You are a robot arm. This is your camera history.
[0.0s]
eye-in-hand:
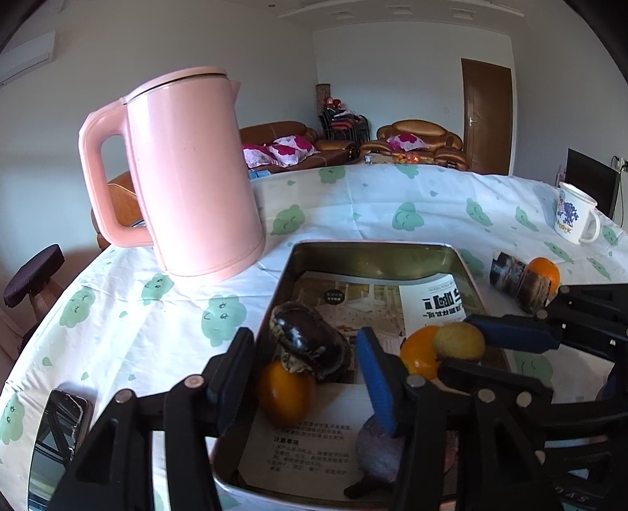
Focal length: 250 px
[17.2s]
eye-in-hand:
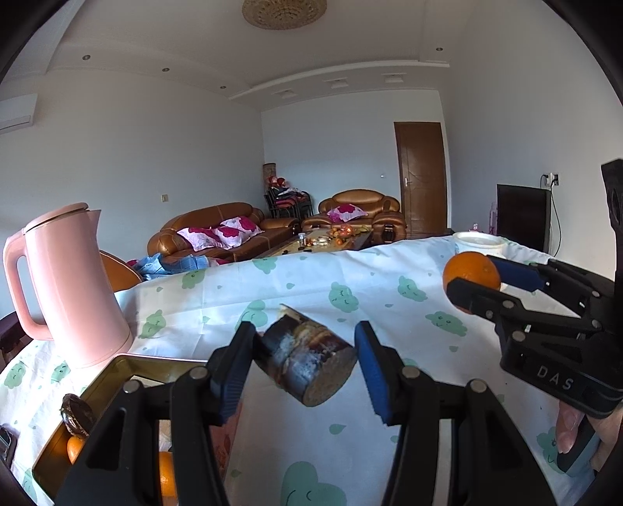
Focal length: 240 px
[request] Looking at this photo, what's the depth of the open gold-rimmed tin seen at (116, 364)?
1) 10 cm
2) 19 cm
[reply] 2
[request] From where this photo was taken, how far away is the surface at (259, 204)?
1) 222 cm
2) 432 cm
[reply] 2
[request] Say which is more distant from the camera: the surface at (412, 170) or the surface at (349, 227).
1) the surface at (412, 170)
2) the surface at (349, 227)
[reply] 1
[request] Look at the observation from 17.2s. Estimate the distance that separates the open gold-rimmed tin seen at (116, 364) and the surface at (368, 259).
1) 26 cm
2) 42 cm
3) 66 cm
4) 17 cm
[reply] 2
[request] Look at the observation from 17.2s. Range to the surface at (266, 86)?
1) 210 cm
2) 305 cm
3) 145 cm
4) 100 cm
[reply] 2
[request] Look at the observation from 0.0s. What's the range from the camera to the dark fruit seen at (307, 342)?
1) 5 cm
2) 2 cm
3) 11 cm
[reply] 3
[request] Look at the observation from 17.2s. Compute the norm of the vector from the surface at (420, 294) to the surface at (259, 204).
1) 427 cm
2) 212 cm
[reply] 1
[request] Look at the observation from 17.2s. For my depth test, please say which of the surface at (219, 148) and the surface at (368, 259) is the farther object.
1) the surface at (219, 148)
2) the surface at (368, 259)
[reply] 1
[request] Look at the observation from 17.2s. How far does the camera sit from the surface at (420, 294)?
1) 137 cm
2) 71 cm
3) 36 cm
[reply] 3
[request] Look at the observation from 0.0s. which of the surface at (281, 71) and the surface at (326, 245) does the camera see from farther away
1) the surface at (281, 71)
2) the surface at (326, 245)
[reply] 1
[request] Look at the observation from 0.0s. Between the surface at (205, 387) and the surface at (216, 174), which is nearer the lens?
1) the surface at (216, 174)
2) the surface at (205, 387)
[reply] 2
